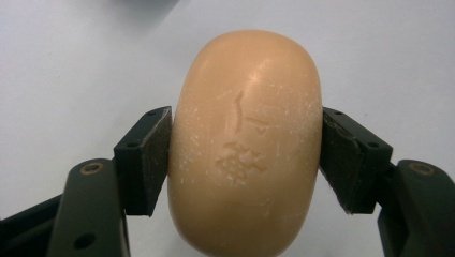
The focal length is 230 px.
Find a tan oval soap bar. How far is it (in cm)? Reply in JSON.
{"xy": [247, 129], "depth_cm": 7.6}
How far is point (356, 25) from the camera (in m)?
0.191
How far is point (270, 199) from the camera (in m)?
0.077
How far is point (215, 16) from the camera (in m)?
0.194
